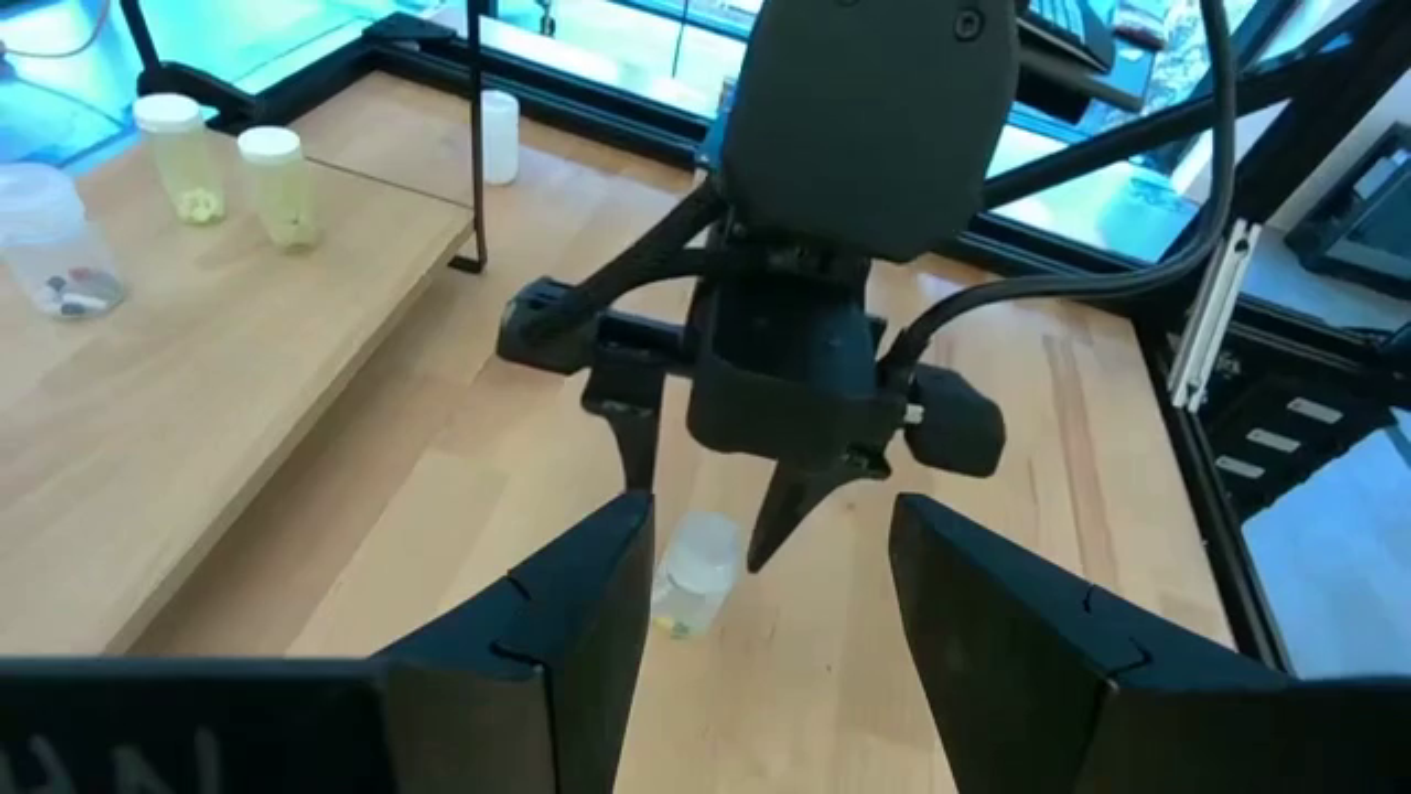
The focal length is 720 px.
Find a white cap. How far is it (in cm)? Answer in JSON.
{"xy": [164, 111], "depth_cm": 34.5}
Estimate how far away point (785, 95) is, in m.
0.153
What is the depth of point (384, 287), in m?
0.385
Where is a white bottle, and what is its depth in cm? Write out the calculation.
Position in the image: (697, 572)
Edge pixels: (668, 629), (725, 516)
Size in pixels = sqrt((725 - 668)**2 + (629 - 516)**2) = 127 px
Real size ~ 6.0 cm
Distance = focal length * real size / size in pixels = 720 * 6.0 / 127 = 34.0 cm
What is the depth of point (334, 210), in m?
0.416
